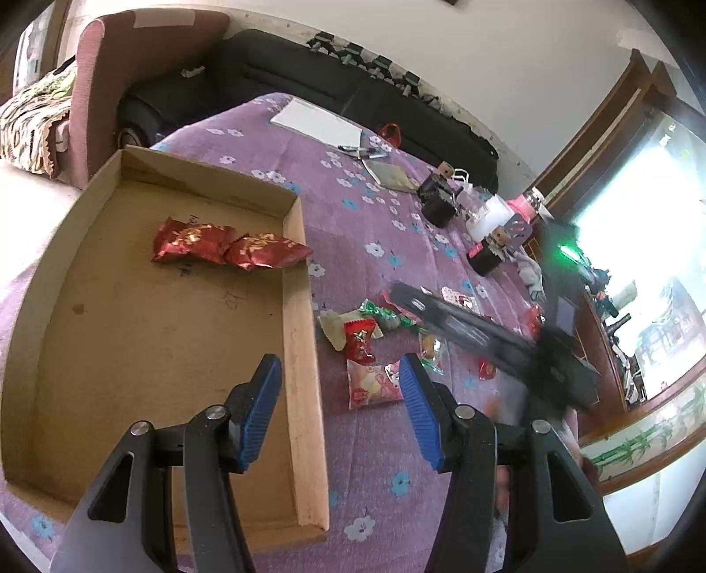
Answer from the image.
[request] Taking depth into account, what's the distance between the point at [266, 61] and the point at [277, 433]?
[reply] About 63.8 inches, straight-line.
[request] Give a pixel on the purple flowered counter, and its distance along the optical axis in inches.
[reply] [380, 229], 14.7 inches
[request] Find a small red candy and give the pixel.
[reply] [360, 346]
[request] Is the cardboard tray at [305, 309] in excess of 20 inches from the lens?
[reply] no
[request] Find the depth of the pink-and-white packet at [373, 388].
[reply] Looks like 8.4 inches.
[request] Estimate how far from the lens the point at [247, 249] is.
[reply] 8.1 inches from the camera.
